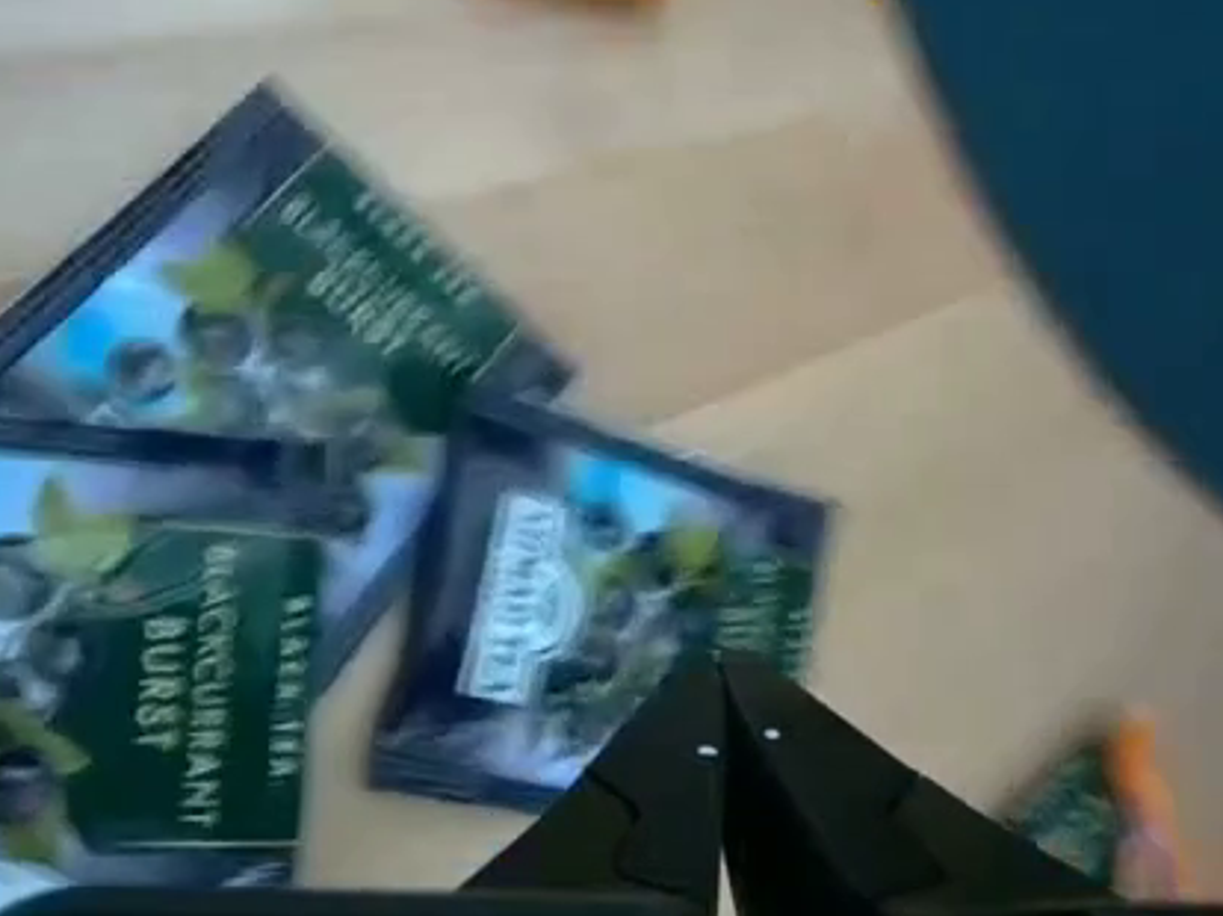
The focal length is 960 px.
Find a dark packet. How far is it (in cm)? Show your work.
Location: (264, 311)
Opposite edges: (90, 241), (427, 505)
Apparent size = sqrt((427 - 90)^2 + (505 - 241)^2) = 428 px
Physical size: about 5.9 cm
Distance = focal length * physical size / apparent size = 960 * 5.9 / 428 = 13.2 cm
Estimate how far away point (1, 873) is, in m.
0.112
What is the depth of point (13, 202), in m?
0.128
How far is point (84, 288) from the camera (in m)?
0.129
